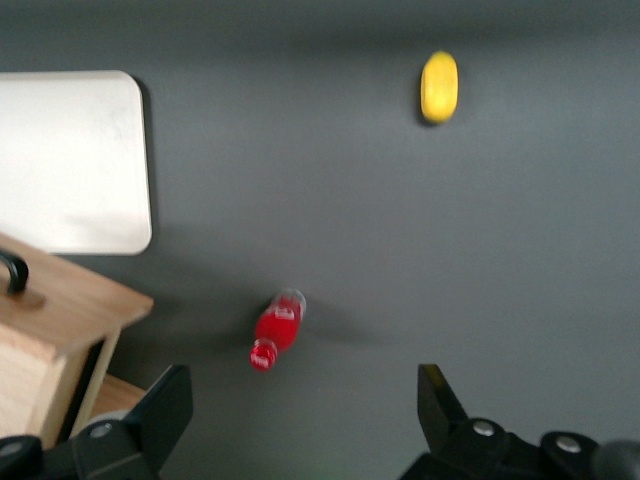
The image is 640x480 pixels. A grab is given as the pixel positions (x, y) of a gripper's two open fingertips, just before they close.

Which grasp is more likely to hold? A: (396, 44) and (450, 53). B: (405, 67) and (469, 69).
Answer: B

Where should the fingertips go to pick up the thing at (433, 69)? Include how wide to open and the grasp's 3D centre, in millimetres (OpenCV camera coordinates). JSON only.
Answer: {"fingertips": [[412, 88], [461, 88]], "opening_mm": 67, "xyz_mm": [155, -210, 529]}

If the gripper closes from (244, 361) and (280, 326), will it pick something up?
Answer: Yes

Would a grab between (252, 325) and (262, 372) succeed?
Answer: Yes

